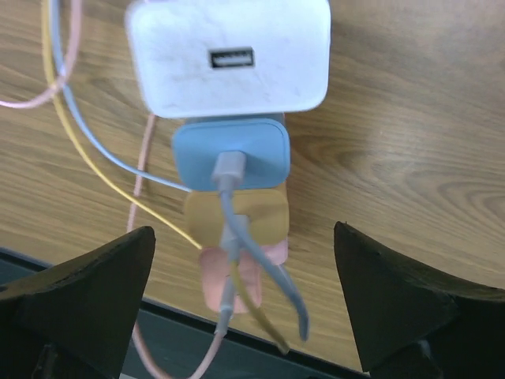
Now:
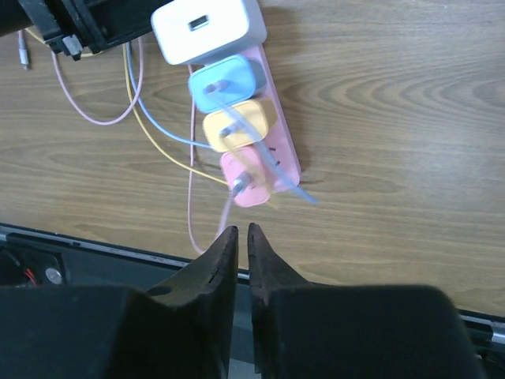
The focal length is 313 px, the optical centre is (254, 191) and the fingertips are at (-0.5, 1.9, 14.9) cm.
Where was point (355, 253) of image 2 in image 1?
[320, 324]
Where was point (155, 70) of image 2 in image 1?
[99, 47]
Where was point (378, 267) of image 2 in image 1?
[337, 341]
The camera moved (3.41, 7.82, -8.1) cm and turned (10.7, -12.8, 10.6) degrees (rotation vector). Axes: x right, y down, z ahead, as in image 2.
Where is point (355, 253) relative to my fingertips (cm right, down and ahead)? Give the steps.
Same point in image 1: (320, 324)
Lens distortion: small
With the camera's turn undone = (320, 324) rotated by (-10.7, 12.8, -10.6) degrees = (445, 391)
Parallax in y = 391 - 253 = 138 px
Pixels from centre = 391 - 191 = 200 px
Depth = (focal length × move down - pixels from centre × move ahead) / parallax = (313 × 7.82 - 200 × (-8.1)) / 138 = (2447.66 - (-1620)) / 138 = 4067.66 / 138 = 29.5 cm
Right of the camera = (x - centre x) × depth / focal length = (355 - 254) × 29.5 / 313 = 9.5 cm
Down from the camera = (y - centre y) × depth / focal length = (253 - 191) × 29.5 / 313 = 5.8 cm
From the fingertips = (right, down, depth) - fingertips = (9.5, 5.8, 29.5) - (-0.5, 1.9, 14.9) = (10.0, 3.9, 14.6) cm
Is that point where the fingertips would close? no
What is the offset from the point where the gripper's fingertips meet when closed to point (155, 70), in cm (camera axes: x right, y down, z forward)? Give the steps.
Same point in image 1: (99, 47)
Lens distortion: small
With the camera's turn undone = (99, 47) rotated by (-10.7, 12.8, -10.6) degrees = (169, 142)
Parallax in y = 142 - 70 = 72 px
Pixels from centre = 142 - 191 = -49 px
Depth = (focal length × move down - pixels from centre × move ahead) / parallax = (313 × 7.82 - (-49) × (-8.1)) / 72 = (2447.66 - 396.9) / 72 = 2050.76 / 72 = 28.5 cm
Right of the camera = (x - centre x) × depth / focal length = (155 - 254) × 28.5 / 313 = -9.0 cm
Down from the camera = (y - centre y) × depth / focal length = (70 - 191) × 28.5 / 313 = -11.0 cm
From the fingertips = (right, down, depth) - fingertips = (-9.0, -11.0, 28.5) - (-0.5, 1.9, 14.9) = (-8.5, -12.9, 13.6) cm
Is that point where the fingertips would close? no
